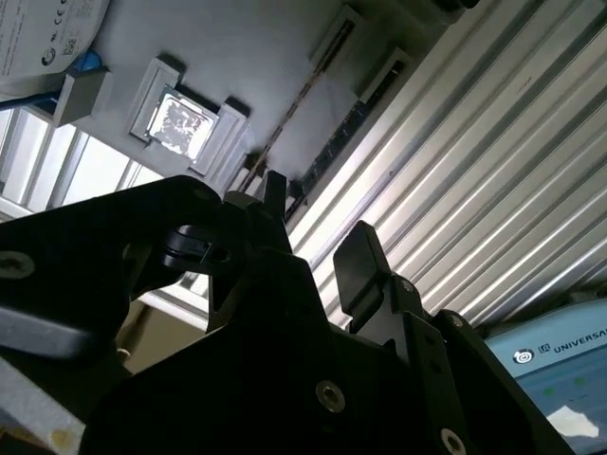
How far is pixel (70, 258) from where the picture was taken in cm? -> 7.0 cm
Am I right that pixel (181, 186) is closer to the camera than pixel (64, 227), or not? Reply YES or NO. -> NO
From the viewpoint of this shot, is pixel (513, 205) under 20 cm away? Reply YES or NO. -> NO
